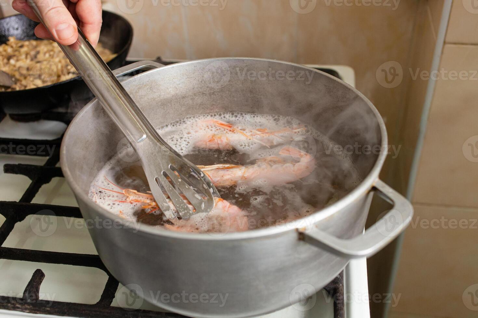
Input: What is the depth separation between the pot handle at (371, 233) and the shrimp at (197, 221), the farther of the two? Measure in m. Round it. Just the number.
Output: 0.12
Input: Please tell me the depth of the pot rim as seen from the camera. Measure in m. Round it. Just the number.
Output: 0.54
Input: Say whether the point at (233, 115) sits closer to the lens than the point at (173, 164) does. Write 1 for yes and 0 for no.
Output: 0
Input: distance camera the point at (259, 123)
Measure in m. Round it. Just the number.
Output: 0.87
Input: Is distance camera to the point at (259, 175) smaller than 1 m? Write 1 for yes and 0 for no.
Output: 1
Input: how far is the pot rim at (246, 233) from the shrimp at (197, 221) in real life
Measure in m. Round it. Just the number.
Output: 0.16
